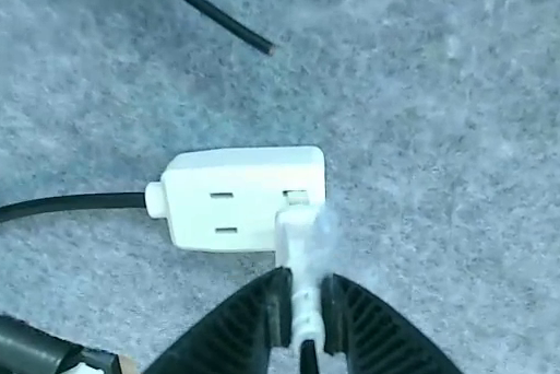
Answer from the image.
In camera coordinates, the white two-prong plug has a depth of 0.132 m.
In camera coordinates, the white outlet block has a depth of 0.147 m.
Edge to edge, the white outlet block spans 0.032 m.
As the crow flies, the white outlet block @ (240,197) to the white two-prong plug @ (301,246) is 0.028 m.
